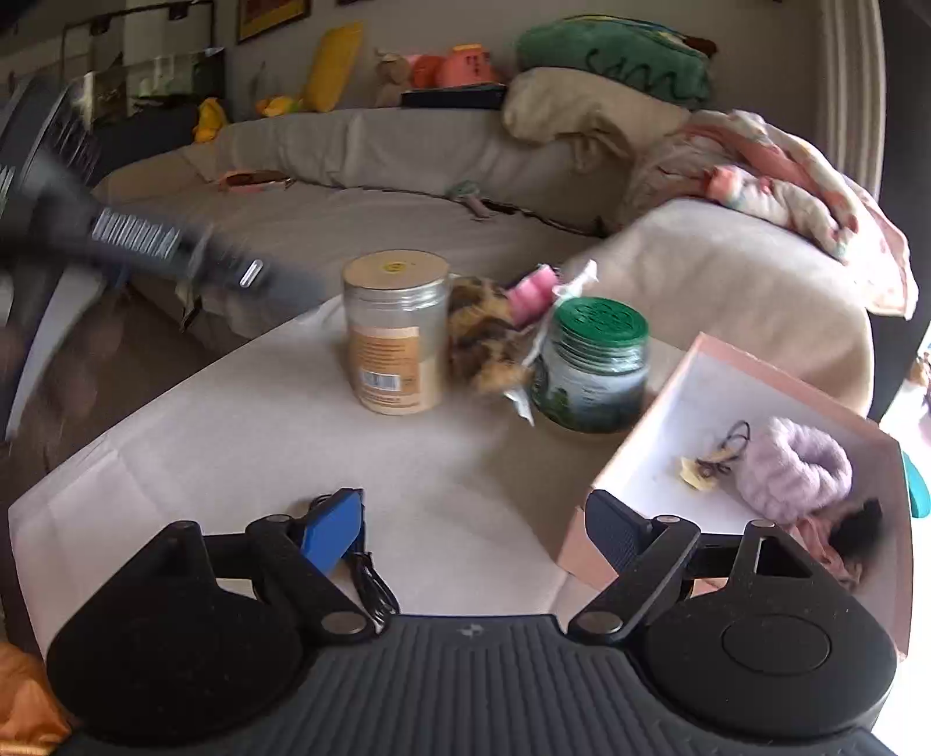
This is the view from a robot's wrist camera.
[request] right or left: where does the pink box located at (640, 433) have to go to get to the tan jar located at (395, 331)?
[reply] left
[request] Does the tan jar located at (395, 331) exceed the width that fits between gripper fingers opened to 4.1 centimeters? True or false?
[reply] true
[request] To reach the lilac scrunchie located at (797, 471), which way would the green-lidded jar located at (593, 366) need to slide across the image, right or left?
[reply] right
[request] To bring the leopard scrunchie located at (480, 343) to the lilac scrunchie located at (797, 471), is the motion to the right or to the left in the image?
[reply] right
